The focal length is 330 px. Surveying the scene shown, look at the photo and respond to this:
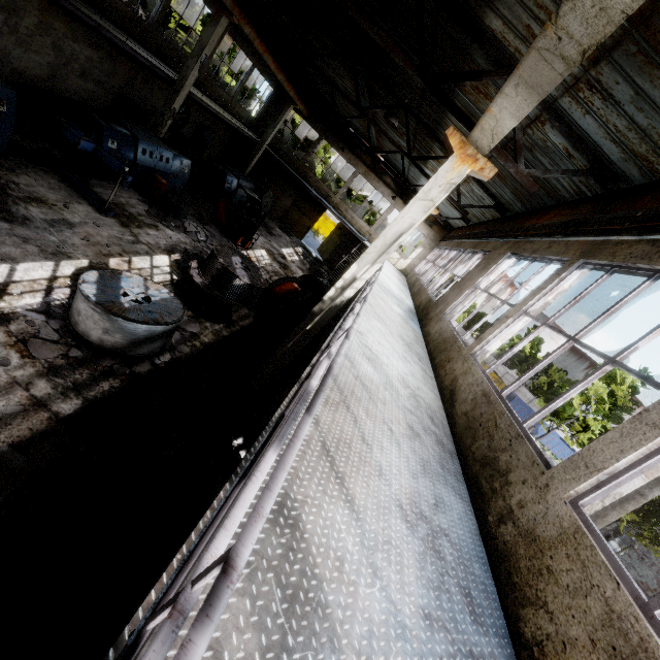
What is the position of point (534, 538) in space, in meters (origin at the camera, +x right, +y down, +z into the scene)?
(1.84, 1.87, 2.96)

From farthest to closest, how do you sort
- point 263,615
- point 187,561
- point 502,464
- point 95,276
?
point 95,276, point 502,464, point 263,615, point 187,561

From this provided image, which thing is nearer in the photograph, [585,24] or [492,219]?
[585,24]

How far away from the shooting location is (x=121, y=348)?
264 inches

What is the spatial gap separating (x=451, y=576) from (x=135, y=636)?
2407 mm

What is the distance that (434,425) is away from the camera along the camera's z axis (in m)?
5.01

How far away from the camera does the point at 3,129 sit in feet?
28.9

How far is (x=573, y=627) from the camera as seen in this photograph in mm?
2291

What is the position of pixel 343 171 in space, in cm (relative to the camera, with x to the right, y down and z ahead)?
(209, -2376, 4953)

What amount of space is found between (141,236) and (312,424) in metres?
11.4

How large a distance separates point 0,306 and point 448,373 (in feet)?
28.6

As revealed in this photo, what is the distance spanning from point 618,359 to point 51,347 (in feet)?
29.2

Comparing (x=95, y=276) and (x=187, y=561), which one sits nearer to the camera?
(x=187, y=561)

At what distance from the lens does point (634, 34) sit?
4.38 meters

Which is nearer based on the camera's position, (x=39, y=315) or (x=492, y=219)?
(x=39, y=315)

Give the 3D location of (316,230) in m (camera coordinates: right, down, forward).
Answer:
(-1.76, -12.56, 41.66)

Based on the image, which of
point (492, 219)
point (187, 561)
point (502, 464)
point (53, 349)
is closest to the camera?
point (187, 561)

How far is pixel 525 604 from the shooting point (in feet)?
8.63

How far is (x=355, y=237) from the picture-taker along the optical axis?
28.8 meters

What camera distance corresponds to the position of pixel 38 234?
805cm

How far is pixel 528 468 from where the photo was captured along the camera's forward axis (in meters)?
3.58

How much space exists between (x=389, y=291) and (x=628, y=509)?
30.1ft

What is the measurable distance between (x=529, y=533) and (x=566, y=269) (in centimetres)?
513
